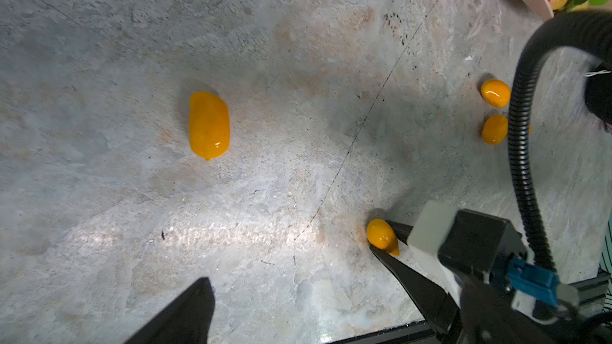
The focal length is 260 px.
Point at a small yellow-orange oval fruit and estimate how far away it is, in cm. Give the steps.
Location: (381, 234)
Edge pixels: (367, 226), (398, 243)
Size in the image = √((398 - 367)² + (243 - 226)²) = 35 px
True size ≈ 3.2 cm
Depth = focal length × true size / size in the image = 260 × 3.2 / 35 = 23.8 cm
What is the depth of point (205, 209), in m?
0.183
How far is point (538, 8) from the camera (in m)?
0.247
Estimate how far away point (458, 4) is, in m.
0.272
